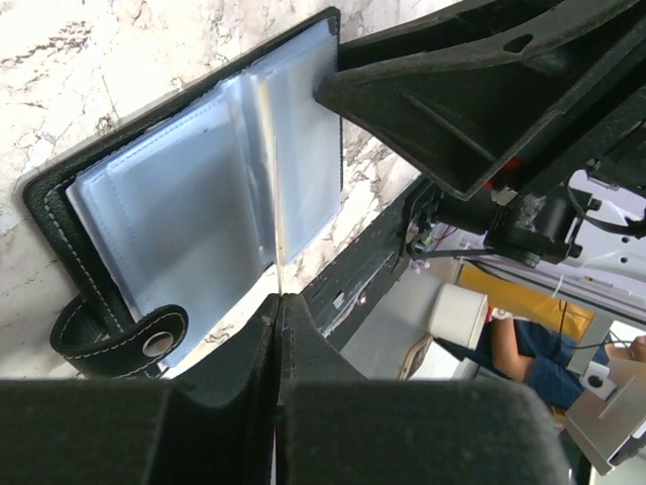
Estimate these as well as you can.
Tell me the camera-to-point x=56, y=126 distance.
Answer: about 111 mm
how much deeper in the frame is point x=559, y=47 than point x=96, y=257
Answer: about 21 mm
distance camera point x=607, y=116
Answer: about 155 mm
